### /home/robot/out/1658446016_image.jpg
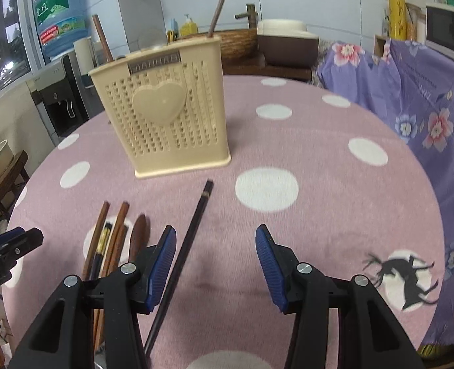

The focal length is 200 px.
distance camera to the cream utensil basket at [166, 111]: 194 millimetres.
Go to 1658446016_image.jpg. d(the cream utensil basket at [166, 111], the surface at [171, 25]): 1145 millimetres.
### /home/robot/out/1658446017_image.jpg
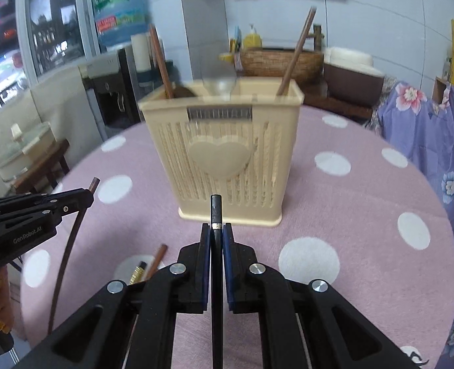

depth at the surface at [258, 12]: 810 millimetres.
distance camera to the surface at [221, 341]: 89 millimetres.
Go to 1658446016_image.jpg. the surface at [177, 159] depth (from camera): 245 millimetres.
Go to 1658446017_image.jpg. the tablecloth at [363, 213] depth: 234 millimetres.
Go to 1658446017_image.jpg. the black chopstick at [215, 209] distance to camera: 125 millimetres.
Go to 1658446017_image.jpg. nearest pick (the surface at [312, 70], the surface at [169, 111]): The surface at [169, 111].
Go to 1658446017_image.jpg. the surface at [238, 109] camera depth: 147 millimetres.
